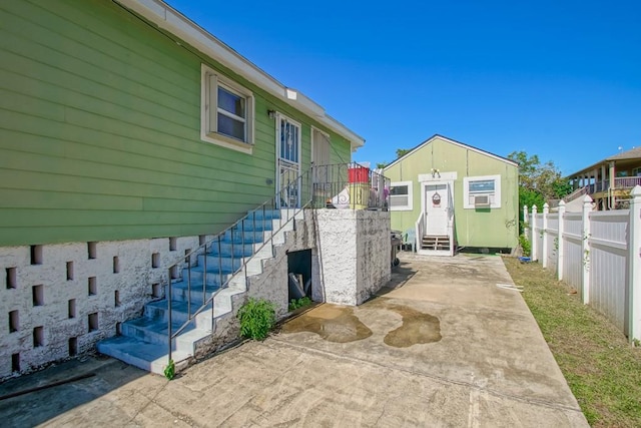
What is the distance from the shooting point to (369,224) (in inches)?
247

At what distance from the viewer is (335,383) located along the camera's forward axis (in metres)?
2.91

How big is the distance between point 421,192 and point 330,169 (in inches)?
270

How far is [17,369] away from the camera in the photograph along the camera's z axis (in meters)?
2.99

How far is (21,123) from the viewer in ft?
9.93

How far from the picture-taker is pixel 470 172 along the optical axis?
44.0 ft

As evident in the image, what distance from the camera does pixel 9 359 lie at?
2.94m

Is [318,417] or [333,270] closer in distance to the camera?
[318,417]

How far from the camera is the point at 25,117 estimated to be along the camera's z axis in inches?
120

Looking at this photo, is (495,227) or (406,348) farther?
(495,227)

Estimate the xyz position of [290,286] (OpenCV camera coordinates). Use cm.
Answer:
(-60, 145, 594)

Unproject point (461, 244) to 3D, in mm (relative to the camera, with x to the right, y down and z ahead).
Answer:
(6560, 1401, 13727)

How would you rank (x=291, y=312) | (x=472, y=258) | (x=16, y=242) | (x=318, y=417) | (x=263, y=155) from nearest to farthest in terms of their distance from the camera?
(x=318, y=417) < (x=16, y=242) < (x=291, y=312) < (x=263, y=155) < (x=472, y=258)

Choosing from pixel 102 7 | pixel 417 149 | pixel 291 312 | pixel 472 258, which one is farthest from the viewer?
pixel 417 149

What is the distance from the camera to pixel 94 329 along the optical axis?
3656 mm

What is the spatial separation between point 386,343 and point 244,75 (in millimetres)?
5405

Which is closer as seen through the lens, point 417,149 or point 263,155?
point 263,155

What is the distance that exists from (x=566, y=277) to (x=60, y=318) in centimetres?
984

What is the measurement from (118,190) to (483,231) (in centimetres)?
1384

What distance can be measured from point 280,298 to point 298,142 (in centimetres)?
453

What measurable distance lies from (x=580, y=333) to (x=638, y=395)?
1.75 m

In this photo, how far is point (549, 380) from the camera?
2.94 metres

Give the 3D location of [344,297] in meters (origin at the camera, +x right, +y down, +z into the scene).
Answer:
(0.46, 1.62, 5.74)
